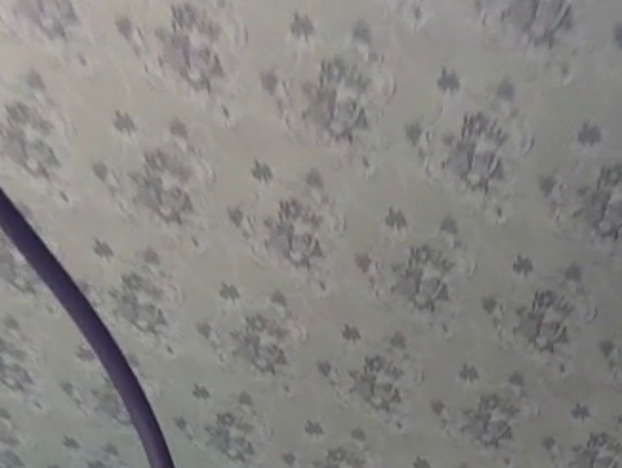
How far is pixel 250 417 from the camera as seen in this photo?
0.54m

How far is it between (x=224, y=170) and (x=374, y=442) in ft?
0.77

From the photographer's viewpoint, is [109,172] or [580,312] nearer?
[109,172]

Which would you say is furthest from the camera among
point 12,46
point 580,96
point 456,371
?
point 456,371

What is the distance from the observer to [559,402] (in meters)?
0.54

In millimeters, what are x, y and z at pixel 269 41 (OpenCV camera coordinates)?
(-24, -106, 419)

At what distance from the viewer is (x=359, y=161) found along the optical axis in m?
0.45

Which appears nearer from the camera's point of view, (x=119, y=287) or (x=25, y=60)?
(x=25, y=60)

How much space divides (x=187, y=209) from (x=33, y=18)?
0.14 meters

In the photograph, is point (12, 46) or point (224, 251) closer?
point (12, 46)

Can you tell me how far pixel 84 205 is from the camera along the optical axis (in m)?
0.46

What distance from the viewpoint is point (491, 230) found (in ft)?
1.56

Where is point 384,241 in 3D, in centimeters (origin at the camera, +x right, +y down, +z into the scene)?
(4.4, 0.5, 47.6)

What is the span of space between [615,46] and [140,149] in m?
0.27

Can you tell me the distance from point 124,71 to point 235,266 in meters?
0.14

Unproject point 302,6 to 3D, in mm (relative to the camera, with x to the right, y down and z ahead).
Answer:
(-6, -121, 412)

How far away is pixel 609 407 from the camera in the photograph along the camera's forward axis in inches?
21.24

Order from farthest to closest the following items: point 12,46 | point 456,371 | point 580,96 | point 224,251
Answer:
1. point 456,371
2. point 224,251
3. point 580,96
4. point 12,46

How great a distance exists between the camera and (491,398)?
0.53m

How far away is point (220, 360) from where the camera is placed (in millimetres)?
513

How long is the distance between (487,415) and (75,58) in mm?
365

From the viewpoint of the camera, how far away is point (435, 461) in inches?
21.99

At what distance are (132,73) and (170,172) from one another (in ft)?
0.21
